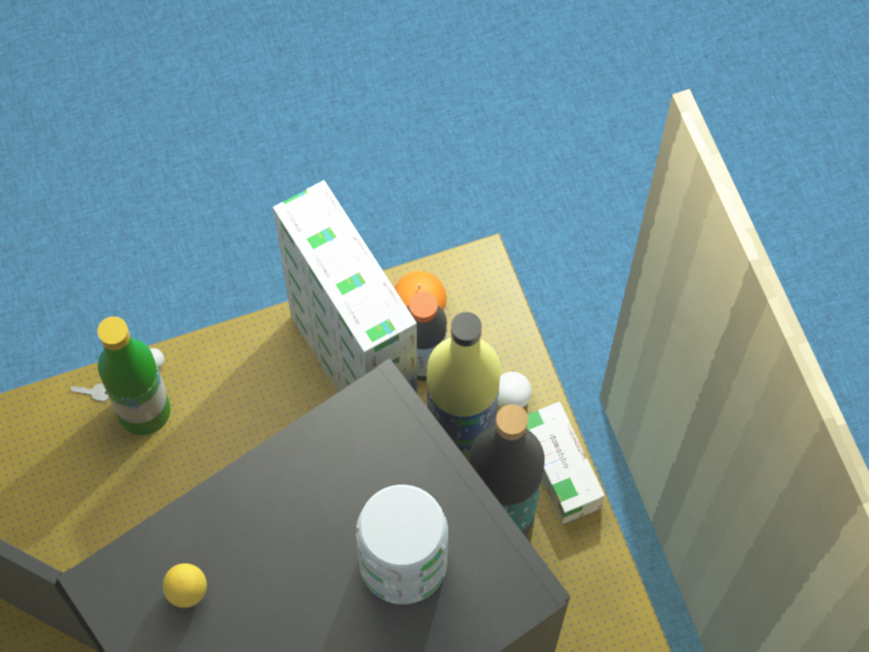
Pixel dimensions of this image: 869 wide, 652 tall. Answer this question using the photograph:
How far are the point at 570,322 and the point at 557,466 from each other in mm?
937

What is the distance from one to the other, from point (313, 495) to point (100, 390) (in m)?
0.436

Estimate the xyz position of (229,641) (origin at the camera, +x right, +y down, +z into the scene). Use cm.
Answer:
(-18.8, 28.9, 171.9)

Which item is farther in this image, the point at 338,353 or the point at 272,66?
the point at 272,66

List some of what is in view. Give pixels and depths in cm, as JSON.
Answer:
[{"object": "ball", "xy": [513, 390], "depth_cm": 207.3}, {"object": "bottle", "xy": [511, 464], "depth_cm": 184.5}]

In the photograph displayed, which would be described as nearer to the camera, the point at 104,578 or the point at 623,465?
the point at 104,578

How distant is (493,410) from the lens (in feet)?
6.496

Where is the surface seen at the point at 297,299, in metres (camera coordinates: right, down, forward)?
(-0.149, -0.029, 2.046)

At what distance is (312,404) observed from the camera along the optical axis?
2.110 meters

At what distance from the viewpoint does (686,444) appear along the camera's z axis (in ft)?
8.119

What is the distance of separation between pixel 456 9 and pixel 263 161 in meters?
0.430

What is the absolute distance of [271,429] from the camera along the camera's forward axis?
2099 mm

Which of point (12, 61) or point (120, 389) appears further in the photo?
point (12, 61)

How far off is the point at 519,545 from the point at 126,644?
1.226 ft

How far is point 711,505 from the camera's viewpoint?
8.041 ft

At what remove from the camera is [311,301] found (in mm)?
1967

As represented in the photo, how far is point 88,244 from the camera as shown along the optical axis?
118.32 inches

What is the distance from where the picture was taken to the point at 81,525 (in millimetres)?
2054
